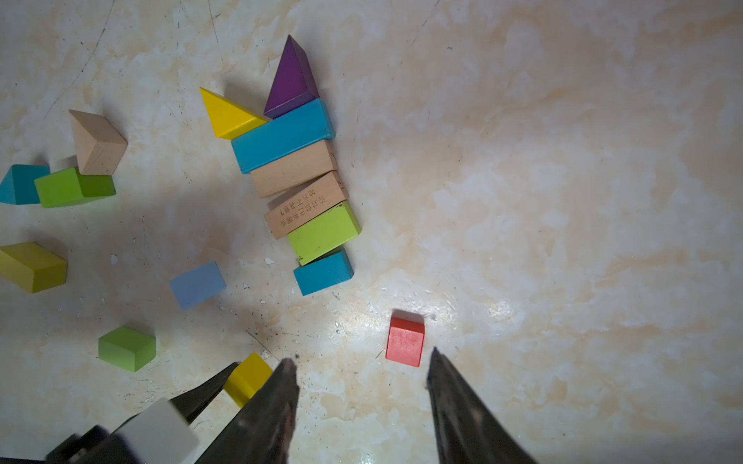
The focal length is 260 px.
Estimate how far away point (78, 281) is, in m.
0.318
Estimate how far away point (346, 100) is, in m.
0.223
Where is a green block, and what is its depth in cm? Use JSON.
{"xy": [65, 187], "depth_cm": 26.1}
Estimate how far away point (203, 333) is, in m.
0.289
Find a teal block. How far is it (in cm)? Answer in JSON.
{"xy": [303, 126], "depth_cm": 21.8}
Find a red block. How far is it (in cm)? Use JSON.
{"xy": [406, 332], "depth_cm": 22.4}
